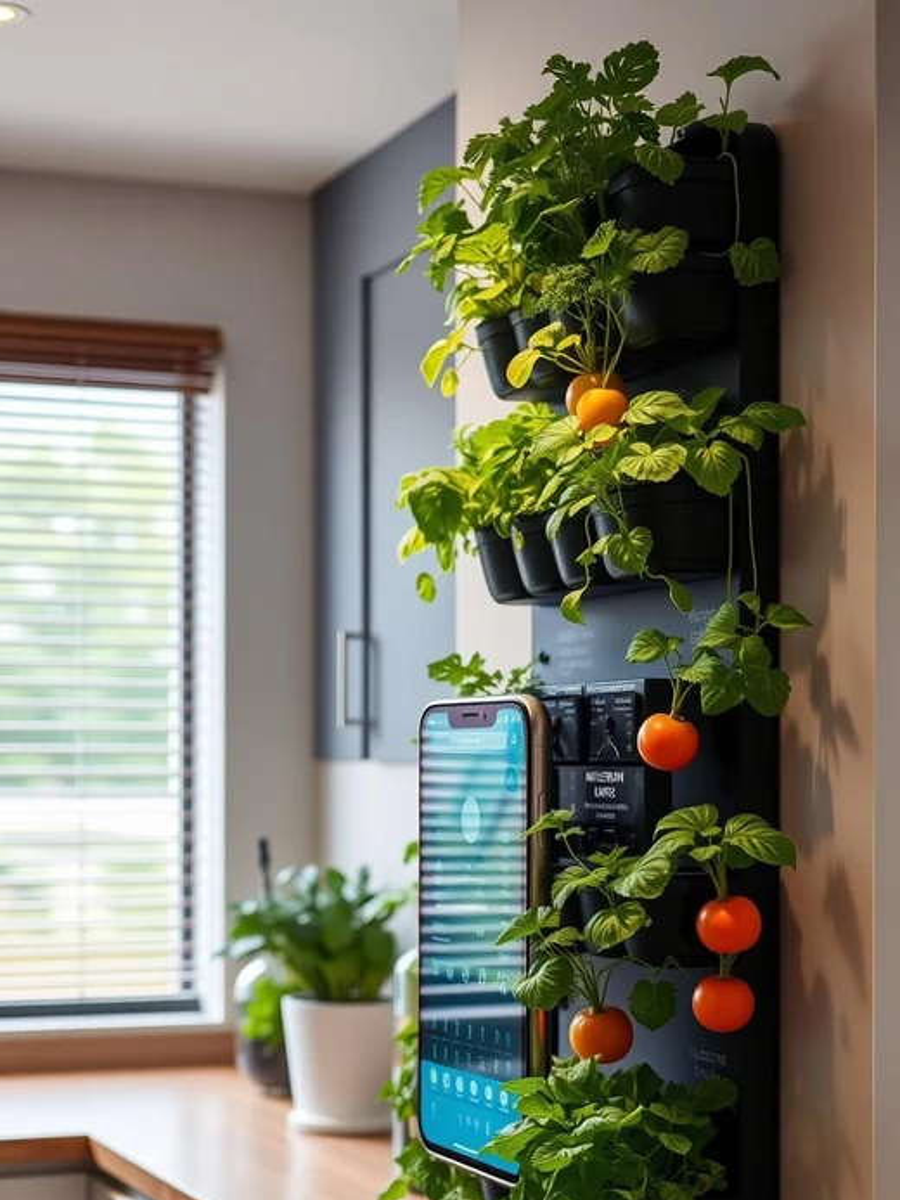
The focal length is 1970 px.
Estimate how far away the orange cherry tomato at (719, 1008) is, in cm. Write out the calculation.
Opposite edges: (691, 1005), (755, 1005)
Actual span: about 4.9 cm
Apparent span = 755 - 691 = 64 px
Depth = focal length * actual span / apparent span = 1970 * 4.9 / 64 = 150.8 cm
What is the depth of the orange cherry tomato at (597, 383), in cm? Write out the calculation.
Opposite edges: (565, 403), (622, 381)
Actual span: about 5.1 cm
Apparent span = sqrt((622 - 565)^2 + (403 - 381)^2) = 61 px
Depth = focal length * actual span / apparent span = 1970 * 5.1 / 61 = 164.7 cm
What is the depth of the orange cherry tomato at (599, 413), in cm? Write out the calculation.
Opposite edges: (575, 409), (627, 409)
Actual span: about 4.2 cm
Apparent span = 627 - 575 = 52 px
Depth = focal length * actual span / apparent span = 1970 * 4.2 / 52 = 159.1 cm
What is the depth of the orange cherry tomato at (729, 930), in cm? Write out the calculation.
Opposite edges: (695, 926), (762, 926)
Actual span: about 5.1 cm
Apparent span = 762 - 695 = 67 px
Depth = focal length * actual span / apparent span = 1970 * 5.1 / 67 = 150.0 cm
